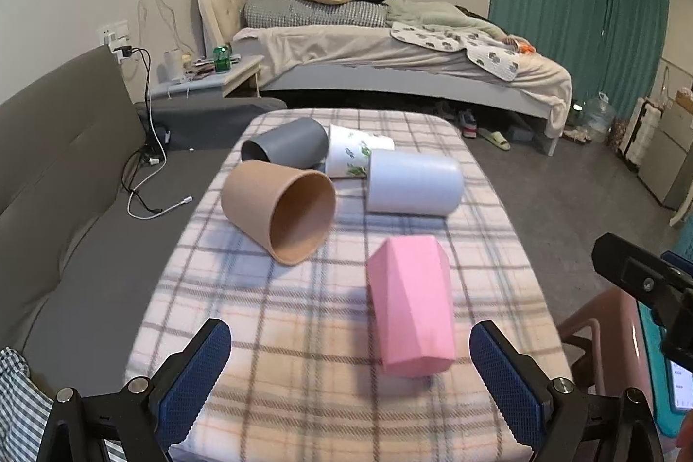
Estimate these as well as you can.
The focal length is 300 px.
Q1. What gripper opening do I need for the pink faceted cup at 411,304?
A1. I'd say 58 mm.

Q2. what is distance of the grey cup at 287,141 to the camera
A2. I'd estimate 346 mm.

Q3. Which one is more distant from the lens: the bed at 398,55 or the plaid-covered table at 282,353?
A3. The bed is further away.

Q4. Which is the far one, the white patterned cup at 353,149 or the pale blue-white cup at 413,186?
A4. The white patterned cup, by depth.

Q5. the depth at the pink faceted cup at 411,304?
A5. The depth is 195 mm.

